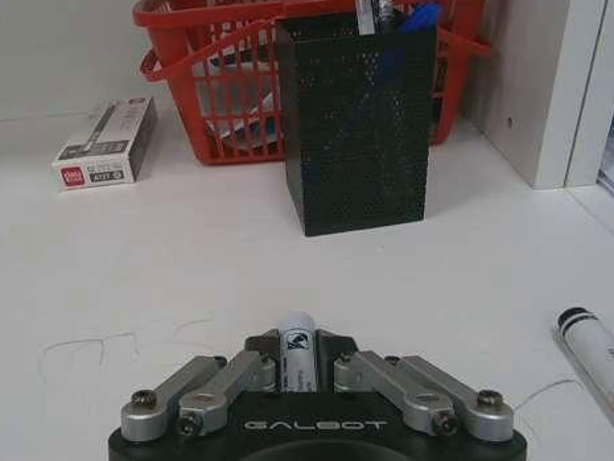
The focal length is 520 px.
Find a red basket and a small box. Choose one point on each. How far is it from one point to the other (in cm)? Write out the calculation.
Red basket: at (213, 32), depth ≈ 32.8 cm
Small box: at (103, 152), depth ≈ 38.6 cm
Difference in the image plane ≈ 11.2 cm
Depth difference = 38.6 - 32.8 = 5.8 cm
Straight-line distance = √(difference in the image plane² + depth difference²) = √(11.2² + 5.8²) = 12.6 cm
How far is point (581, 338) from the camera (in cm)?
20.2
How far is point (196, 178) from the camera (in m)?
0.386
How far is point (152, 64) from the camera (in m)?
0.390
